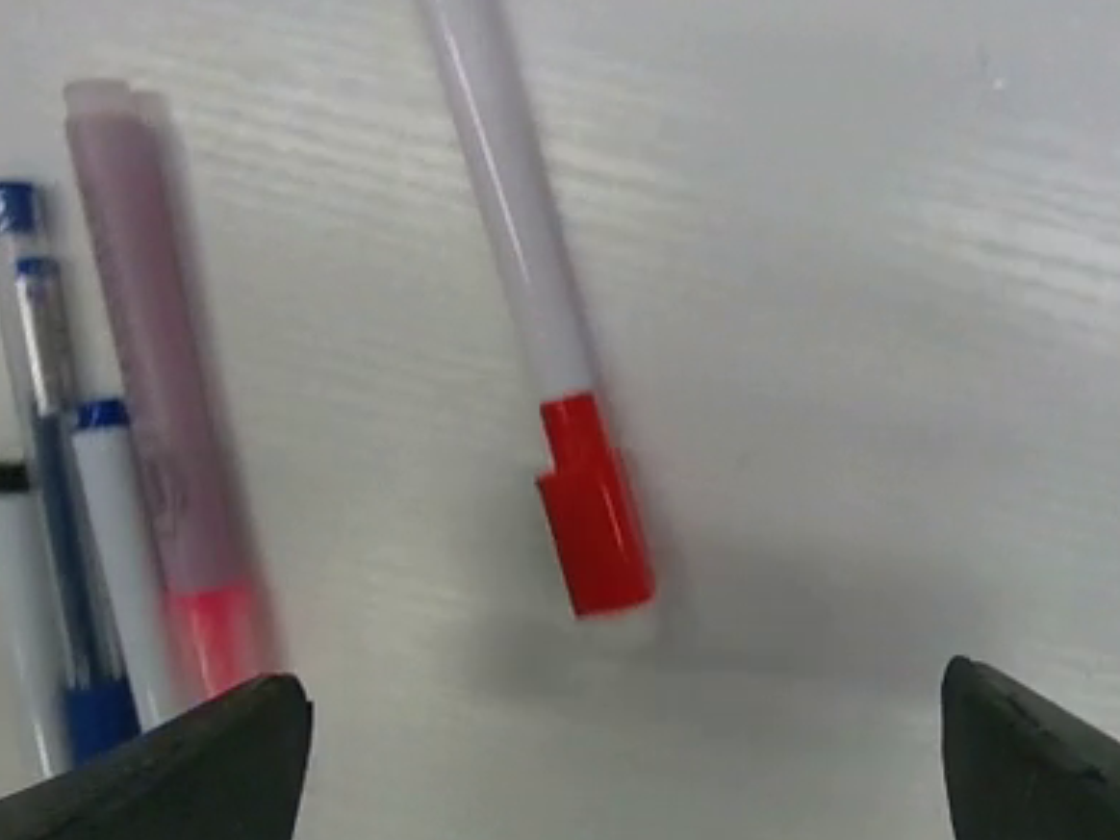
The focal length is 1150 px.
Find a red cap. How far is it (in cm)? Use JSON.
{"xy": [596, 506], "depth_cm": 17.6}
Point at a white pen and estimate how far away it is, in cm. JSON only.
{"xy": [503, 183], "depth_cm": 17.2}
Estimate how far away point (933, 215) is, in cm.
17.0
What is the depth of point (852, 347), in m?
0.176
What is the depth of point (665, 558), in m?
0.187
